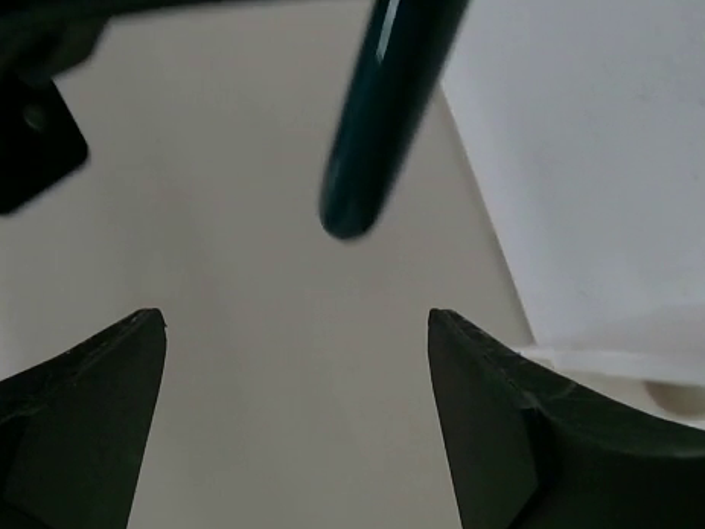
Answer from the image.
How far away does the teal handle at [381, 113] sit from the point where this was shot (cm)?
9.1 cm
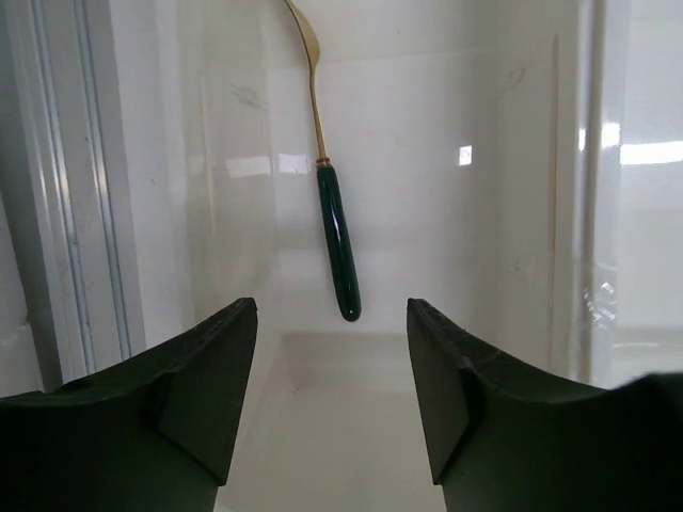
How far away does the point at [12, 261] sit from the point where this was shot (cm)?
33.3 cm
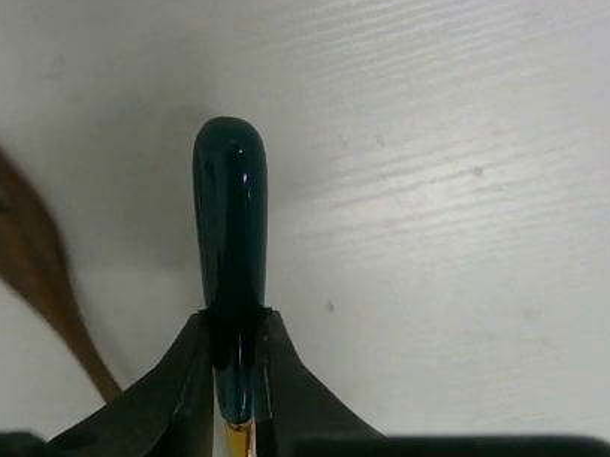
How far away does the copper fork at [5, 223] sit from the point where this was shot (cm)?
14.7 cm
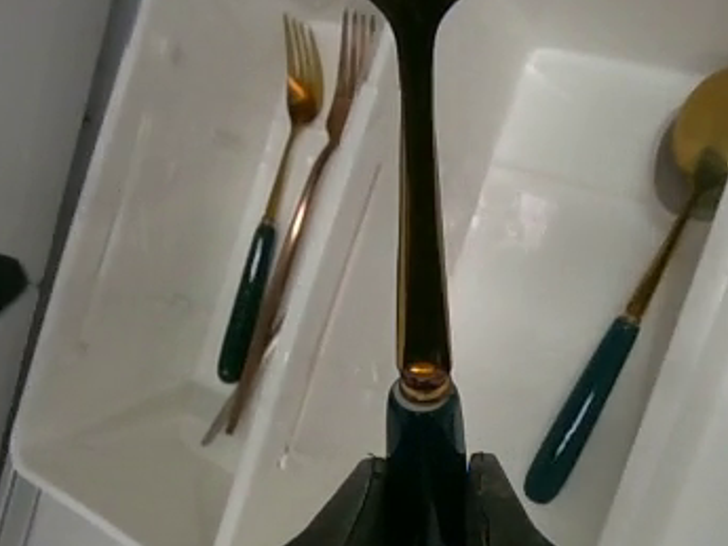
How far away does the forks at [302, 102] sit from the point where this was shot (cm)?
43.7 cm
